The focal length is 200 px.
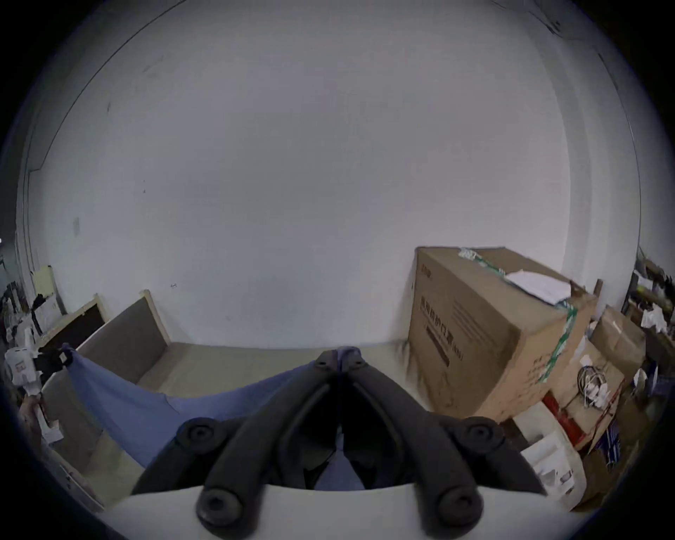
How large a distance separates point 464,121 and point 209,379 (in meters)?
1.683

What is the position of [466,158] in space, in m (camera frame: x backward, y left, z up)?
(-0.670, -0.569, 0.496)

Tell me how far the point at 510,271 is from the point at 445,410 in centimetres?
55.2

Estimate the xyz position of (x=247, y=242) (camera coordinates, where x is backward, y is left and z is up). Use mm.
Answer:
(-798, 387, 122)

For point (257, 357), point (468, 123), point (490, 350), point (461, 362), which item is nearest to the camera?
point (490, 350)

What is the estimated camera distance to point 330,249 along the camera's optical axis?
2.701 ft

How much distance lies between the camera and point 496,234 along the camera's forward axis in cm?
77.9

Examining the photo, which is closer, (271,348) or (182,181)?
(182,181)

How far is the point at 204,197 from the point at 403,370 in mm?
1173

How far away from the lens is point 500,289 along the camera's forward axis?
0.439m

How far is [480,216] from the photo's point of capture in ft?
2.480

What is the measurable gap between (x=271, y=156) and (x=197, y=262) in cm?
60.6

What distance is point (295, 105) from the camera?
1.982 ft

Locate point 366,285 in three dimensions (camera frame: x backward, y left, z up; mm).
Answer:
(-886, -132, -68)

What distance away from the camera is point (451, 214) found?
76.2 centimetres

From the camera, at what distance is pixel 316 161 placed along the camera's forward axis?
69.5cm

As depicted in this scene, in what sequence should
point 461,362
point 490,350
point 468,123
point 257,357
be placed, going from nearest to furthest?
point 490,350, point 461,362, point 468,123, point 257,357

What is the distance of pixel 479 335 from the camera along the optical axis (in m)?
0.416

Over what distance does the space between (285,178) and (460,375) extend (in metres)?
0.926

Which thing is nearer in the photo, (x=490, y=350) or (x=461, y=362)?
(x=490, y=350)

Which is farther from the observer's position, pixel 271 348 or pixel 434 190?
pixel 271 348

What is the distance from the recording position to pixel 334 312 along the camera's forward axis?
92.5cm

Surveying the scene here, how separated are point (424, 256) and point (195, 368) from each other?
124.0 cm
